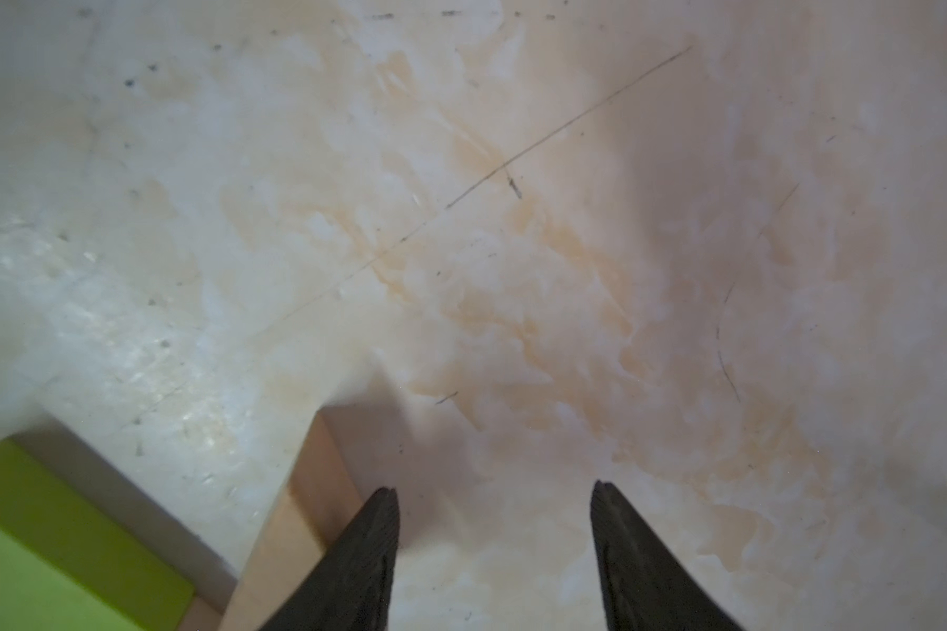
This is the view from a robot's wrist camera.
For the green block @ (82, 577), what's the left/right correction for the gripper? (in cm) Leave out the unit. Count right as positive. -9.7
